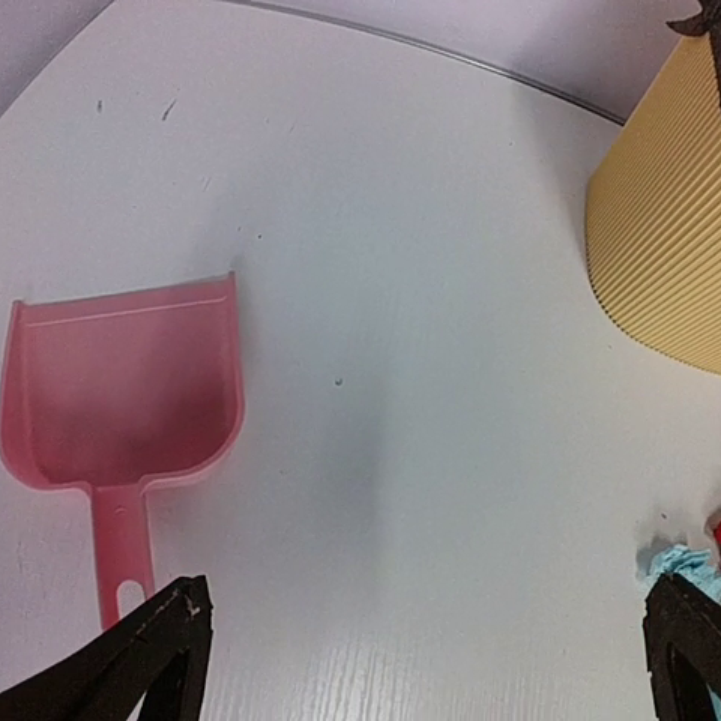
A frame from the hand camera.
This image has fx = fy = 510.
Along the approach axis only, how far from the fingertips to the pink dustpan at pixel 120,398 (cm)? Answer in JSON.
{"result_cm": 15}
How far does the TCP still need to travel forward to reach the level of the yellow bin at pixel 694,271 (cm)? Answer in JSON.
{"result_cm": 23}
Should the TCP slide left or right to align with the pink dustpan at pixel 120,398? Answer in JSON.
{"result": "left"}
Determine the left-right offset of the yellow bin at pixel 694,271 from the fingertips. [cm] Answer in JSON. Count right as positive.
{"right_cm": 17}
